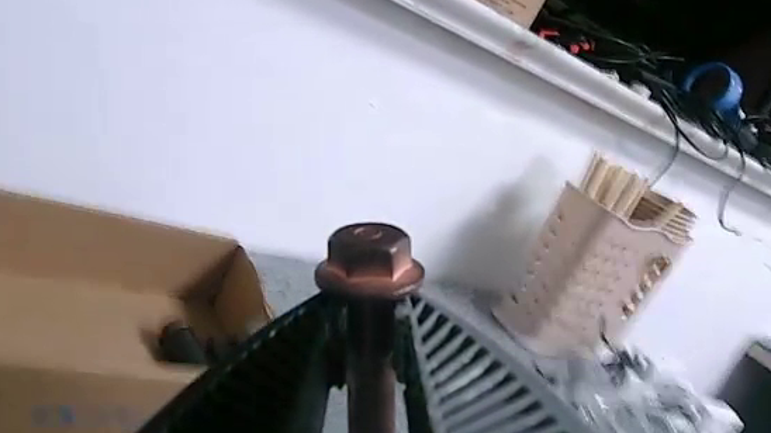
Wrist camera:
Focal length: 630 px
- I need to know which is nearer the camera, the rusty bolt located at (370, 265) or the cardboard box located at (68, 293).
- The rusty bolt.
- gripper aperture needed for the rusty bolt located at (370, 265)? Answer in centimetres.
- 1.7 cm.
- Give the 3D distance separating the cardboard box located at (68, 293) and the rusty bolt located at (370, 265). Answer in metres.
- 0.311 m.
